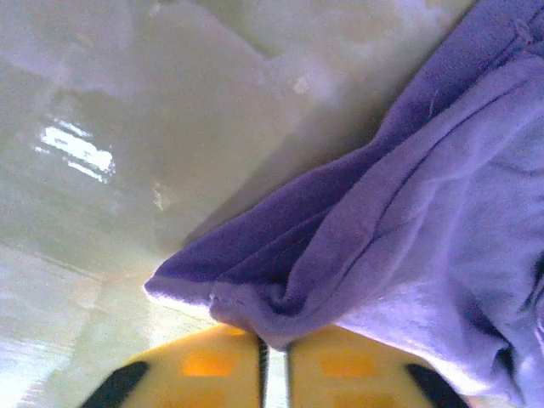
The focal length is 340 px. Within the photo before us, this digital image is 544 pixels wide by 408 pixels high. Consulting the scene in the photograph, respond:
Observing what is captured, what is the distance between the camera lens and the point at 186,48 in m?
0.07

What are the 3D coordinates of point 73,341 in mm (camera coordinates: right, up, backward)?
(-64, -44, -106)

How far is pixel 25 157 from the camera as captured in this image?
7.0cm

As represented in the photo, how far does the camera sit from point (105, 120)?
69 millimetres

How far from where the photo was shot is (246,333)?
0.08 metres

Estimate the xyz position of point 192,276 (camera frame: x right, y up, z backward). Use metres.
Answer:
(-0.022, -0.020, -0.091)

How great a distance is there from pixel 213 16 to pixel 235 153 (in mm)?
29

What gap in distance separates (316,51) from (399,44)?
0.02 metres

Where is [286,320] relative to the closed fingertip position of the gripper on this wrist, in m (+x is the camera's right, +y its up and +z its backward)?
(0.003, 0.001, 0.012)

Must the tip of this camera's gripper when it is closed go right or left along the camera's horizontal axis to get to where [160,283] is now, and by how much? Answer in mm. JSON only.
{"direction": "left", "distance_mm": 32}

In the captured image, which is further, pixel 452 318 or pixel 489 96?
pixel 452 318

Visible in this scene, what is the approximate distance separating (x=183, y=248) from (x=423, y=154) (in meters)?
0.07

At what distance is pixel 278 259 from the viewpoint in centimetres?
9.1

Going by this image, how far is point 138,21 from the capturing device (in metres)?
0.06

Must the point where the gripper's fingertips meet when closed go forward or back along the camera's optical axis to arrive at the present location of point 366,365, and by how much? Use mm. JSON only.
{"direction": "back", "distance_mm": 29}

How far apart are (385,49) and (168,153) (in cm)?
5.3

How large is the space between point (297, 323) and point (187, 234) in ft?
0.12

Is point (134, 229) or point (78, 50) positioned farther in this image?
point (134, 229)

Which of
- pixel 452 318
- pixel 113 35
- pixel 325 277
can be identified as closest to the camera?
pixel 113 35

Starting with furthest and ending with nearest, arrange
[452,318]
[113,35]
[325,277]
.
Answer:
[452,318] → [325,277] → [113,35]

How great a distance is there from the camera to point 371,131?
0.275 feet

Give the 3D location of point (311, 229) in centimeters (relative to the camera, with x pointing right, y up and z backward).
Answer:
(1.1, -0.7, -8.9)

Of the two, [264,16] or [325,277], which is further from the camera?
[325,277]

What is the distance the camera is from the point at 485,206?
10.2 centimetres

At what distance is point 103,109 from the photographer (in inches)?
2.66

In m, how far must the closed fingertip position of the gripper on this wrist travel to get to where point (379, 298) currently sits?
0.03

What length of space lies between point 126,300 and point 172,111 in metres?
0.06
